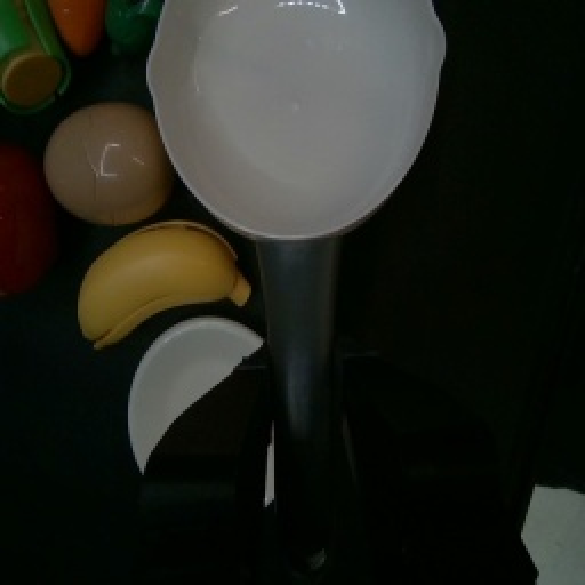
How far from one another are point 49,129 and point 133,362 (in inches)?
4.07

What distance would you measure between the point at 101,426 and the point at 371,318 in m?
0.17

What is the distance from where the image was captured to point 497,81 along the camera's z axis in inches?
6.81

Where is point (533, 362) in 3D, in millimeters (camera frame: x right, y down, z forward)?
(137, 29, 202)

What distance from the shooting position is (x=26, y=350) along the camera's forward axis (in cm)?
21.2

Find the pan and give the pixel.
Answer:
(293, 117)

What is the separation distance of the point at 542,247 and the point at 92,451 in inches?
10.96

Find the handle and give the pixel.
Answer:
[305,346]

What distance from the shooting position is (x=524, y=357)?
20.2cm

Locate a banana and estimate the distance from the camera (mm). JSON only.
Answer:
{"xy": [163, 282], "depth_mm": 177}

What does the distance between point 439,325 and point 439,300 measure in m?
0.01

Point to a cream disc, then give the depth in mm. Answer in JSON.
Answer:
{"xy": [183, 391], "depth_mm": 203}

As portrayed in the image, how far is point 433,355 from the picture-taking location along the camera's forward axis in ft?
0.67

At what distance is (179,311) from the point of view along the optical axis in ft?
0.66

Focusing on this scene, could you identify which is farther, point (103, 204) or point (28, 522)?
point (28, 522)

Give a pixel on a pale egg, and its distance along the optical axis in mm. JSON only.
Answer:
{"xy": [103, 163], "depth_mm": 160}

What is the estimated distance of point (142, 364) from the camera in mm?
196

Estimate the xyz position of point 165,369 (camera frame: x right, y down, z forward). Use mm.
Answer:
(-71, 31, 197)

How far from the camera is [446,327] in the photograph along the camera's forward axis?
0.655ft

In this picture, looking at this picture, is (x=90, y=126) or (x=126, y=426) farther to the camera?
(x=126, y=426)

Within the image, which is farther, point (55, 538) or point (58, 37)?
point (55, 538)

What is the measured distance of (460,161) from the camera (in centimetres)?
18.1
